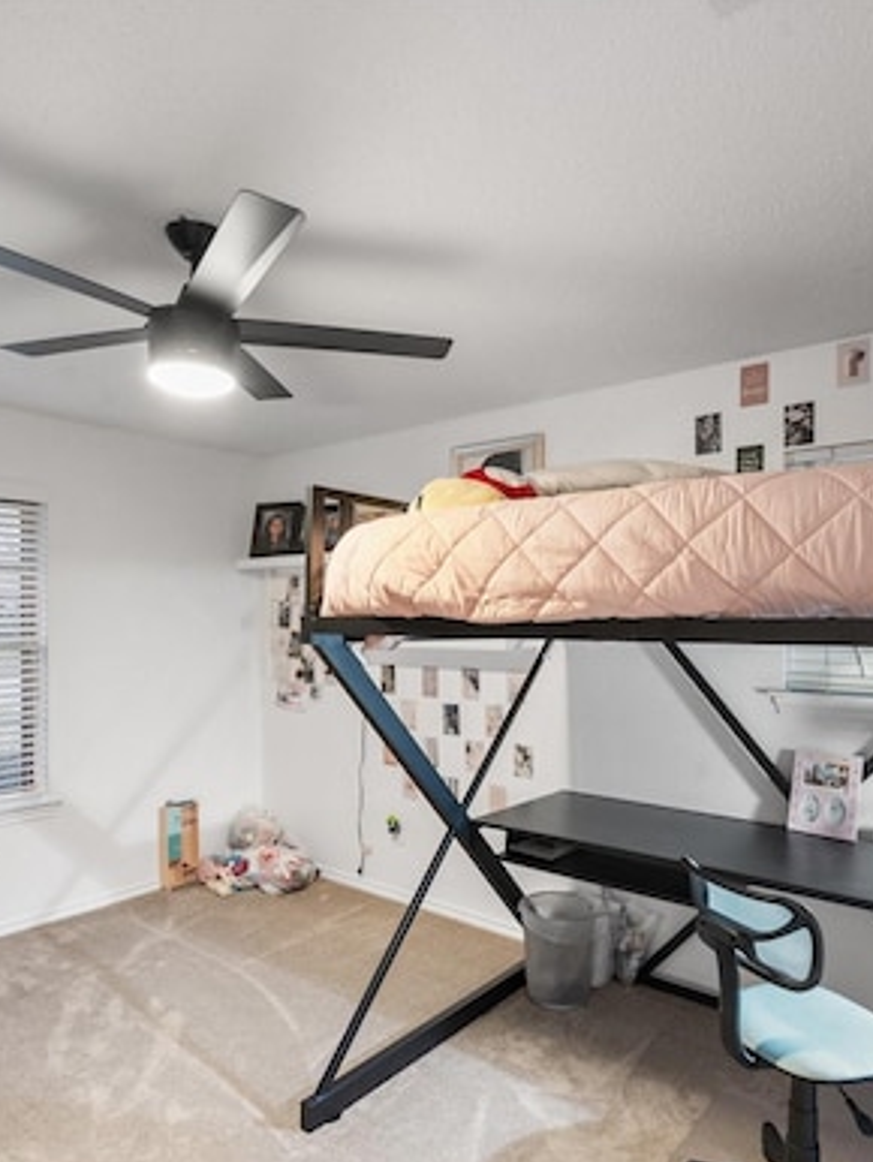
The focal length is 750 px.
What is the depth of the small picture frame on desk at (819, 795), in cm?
244.9
